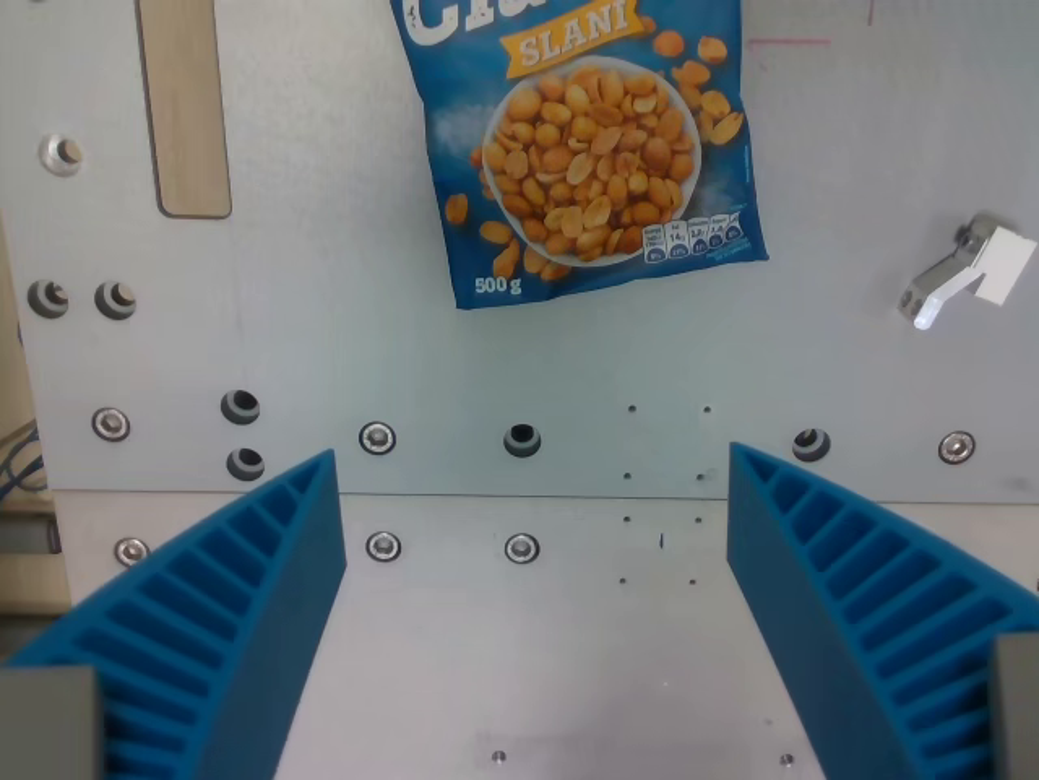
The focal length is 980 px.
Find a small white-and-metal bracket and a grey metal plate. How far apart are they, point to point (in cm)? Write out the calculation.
Small white-and-metal bracket: at (966, 273), depth ≈ 36.6 cm
Grey metal plate: at (487, 342), depth ≈ 39.0 cm
Offset across the image ≈ 17.9 cm
Depth offset = 39.0 - 36.6 = 2.4 cm
Total distance = sqrt(offset across the image^2 + depth offset^2) = sqrt(17.9^2 + 2.4^2) = 18.1 cm
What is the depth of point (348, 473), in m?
0.41
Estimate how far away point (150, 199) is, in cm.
36.4
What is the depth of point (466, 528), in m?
0.43
